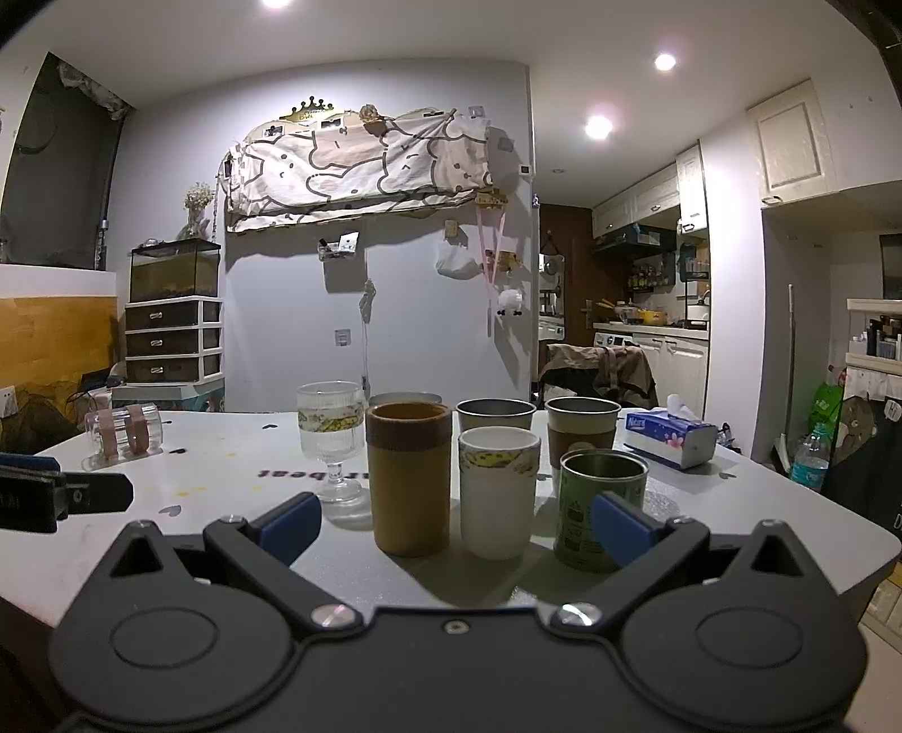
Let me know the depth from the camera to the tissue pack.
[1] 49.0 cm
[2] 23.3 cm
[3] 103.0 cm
[1]
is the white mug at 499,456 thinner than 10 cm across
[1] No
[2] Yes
[2]
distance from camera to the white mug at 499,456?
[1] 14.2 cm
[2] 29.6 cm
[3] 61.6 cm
[2]
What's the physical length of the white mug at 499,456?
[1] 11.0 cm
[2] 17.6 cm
[1]
